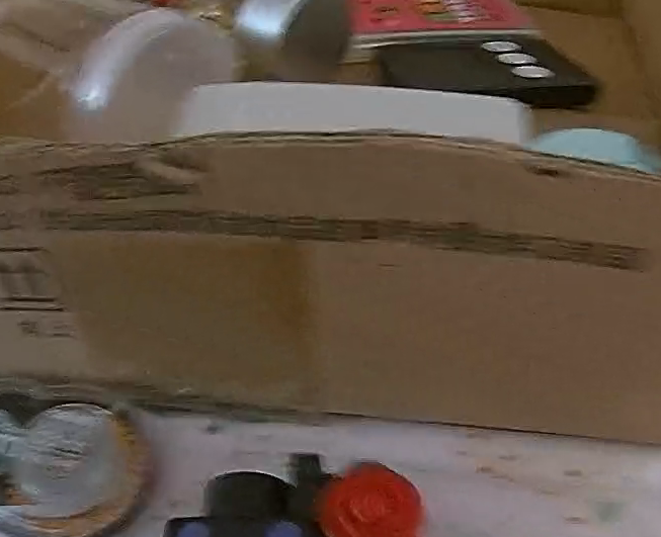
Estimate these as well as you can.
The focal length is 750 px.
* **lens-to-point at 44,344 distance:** 17.1 cm
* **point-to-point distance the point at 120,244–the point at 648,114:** 19.2 cm
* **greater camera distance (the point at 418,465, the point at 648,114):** the point at 648,114
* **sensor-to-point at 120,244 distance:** 14.4 cm
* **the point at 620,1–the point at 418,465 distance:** 25.9 cm
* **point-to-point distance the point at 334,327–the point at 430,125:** 5.3 cm
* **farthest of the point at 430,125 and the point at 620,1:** the point at 620,1
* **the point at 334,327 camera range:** 15.1 cm
